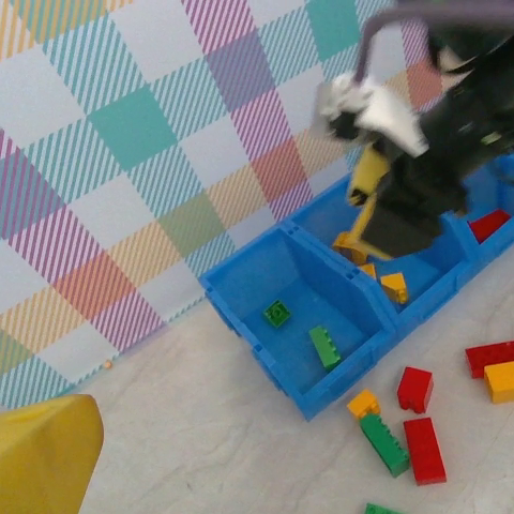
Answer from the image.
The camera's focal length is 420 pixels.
Q1. Am I, at my fingertips, closer than 690 mm to the green brick at (388,447)? (yes/no)
A1. yes

Q2. How far is the yellow brick at (509,382) in front of your fingers, counting only the gripper's forward direction in millimetres? Leave out the unit.
A2. 286

Q3. Tell me the sideways offset of the yellow brick at (509,382) relative to the end effector. In millimetres, please. Leave out the unit. Use signs: + is right.
A3. +224

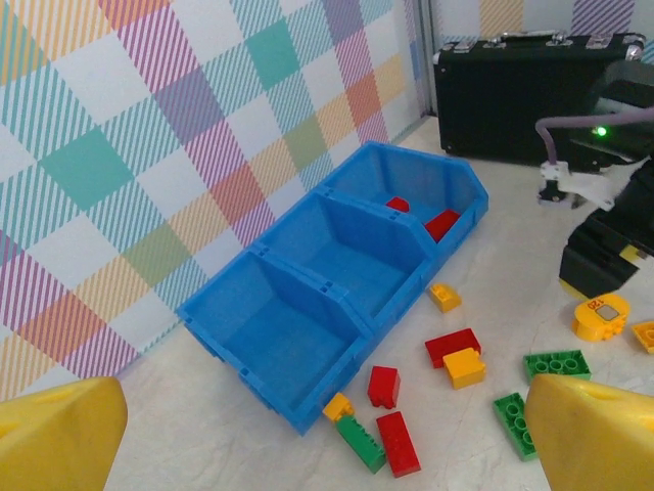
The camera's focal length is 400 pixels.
Q4. Am I, at my fingertips, closer than 250 mm to the green brick at (369,450)? (yes/no)
A4. no

Q5. How far is the red lego at (401,452) in front of your fingers, counting only the gripper's forward direction in millimetres? Leave out the unit.
A5. 233

Q6. Tell me the sideways offset of the red lego at (401,452) relative to the end effector. In millimetres, please. Leave out the unit. Positive means right.
A6. +89

